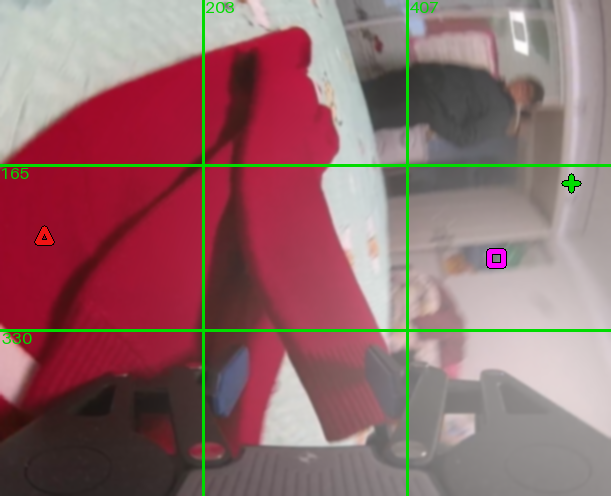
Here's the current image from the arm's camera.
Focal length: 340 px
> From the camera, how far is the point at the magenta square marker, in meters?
2.66
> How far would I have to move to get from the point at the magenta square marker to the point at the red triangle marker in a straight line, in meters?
3.12
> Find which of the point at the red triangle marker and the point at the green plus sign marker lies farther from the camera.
point at the green plus sign marker
